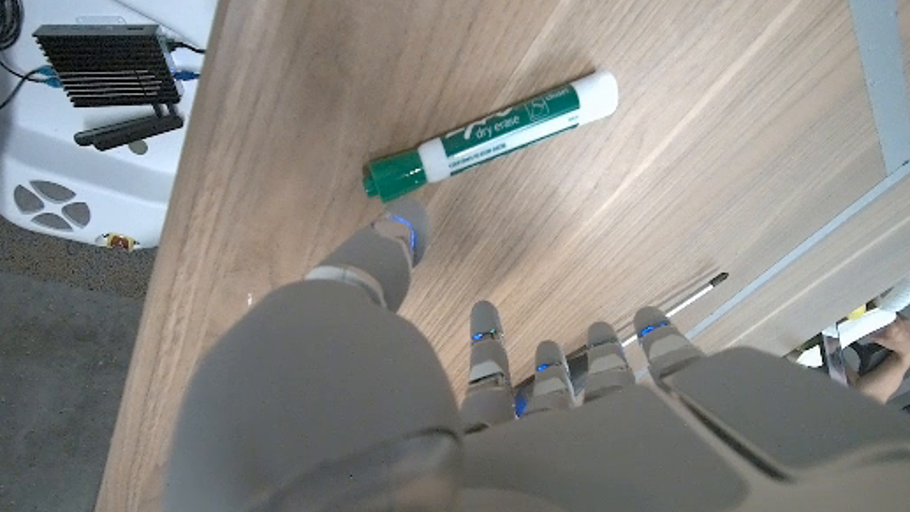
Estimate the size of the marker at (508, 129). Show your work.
Actual size: about 12.3 cm
Edge pixels: (362, 187), (616, 88)
Apparent size = sqrt((616 - 362)^2 + (187 - 88)^2) = 273 px
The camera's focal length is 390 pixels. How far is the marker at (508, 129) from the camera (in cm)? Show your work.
Distance from the camera = focal length * actual size / apparent size = 390 * 12.3 / 273 = 17.6 cm
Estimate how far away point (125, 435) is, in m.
0.272
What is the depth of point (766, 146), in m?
0.251
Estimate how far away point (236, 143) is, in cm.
16.2
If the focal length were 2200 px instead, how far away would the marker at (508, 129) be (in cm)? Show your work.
Distance from the camera = focal length * actual size / apparent size = 2200 * 12.3 / 273 = 99.1 cm
